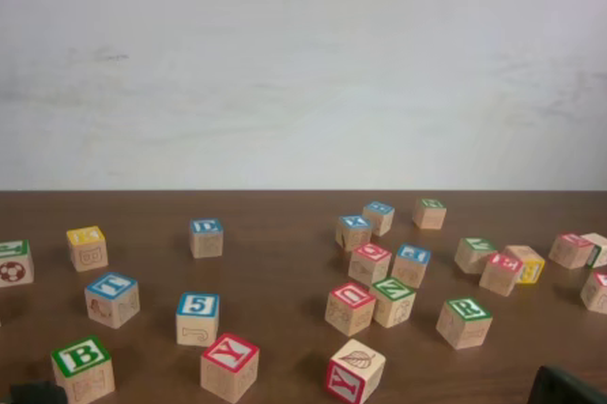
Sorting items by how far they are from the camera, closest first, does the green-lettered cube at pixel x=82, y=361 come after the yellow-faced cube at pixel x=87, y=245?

no

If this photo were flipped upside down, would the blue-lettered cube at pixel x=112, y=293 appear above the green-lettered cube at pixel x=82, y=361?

no

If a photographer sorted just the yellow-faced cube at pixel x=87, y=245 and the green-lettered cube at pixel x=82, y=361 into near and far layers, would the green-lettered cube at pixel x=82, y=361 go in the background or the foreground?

the foreground

